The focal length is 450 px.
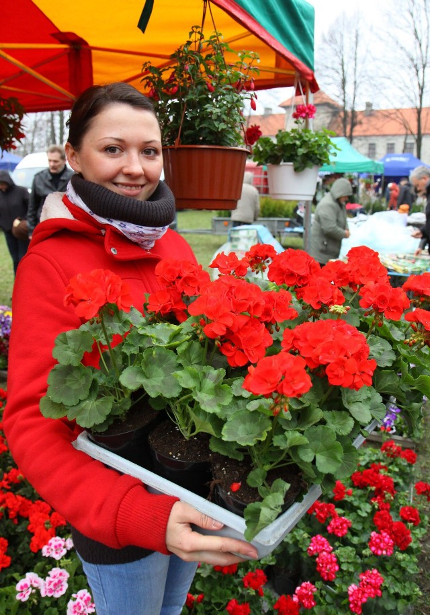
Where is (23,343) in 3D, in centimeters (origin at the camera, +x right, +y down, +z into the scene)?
(-46, 9, 107)

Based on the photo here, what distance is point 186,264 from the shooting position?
1084 mm

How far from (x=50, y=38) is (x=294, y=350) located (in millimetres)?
2549

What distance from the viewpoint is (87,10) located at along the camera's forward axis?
214 centimetres

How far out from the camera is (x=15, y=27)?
2.49 meters

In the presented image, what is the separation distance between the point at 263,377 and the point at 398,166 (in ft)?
84.5

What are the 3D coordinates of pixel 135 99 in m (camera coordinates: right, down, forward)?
(-0.23, -0.59, 1.28)

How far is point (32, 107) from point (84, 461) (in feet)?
10.8

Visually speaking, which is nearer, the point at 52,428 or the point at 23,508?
the point at 52,428

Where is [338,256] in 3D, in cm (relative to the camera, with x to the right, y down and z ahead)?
(168, -70, 606)

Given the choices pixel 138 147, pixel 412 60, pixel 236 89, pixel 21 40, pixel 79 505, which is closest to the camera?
pixel 79 505

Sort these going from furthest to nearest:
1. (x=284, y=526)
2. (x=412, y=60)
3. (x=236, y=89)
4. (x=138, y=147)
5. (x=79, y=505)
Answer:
(x=412, y=60), (x=236, y=89), (x=138, y=147), (x=79, y=505), (x=284, y=526)

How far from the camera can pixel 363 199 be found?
66.3 ft

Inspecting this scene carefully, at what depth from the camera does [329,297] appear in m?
1.08

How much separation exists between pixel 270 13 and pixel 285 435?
5.39 ft

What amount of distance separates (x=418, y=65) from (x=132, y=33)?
30426 millimetres

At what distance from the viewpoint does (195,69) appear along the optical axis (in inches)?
75.4

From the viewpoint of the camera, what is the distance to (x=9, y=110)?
97.8 inches

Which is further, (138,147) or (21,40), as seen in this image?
(21,40)

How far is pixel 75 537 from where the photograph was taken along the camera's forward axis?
48.9 inches

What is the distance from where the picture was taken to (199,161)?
6.39 ft

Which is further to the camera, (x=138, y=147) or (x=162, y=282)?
(x=138, y=147)

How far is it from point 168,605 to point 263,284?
1.13 metres
